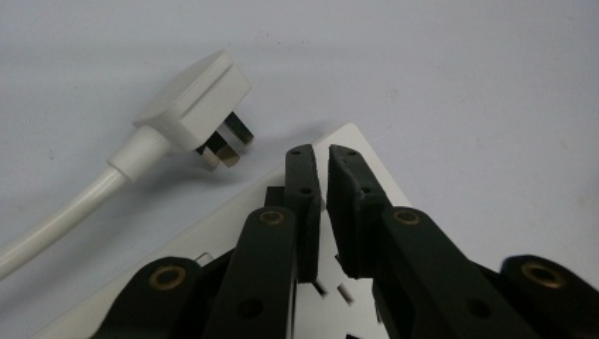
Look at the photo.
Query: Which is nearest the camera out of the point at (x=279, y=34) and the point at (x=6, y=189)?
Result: point at (x=6, y=189)
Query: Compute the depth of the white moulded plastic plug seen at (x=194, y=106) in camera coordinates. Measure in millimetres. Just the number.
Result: 97
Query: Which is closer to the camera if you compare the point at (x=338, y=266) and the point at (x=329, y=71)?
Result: point at (x=338, y=266)
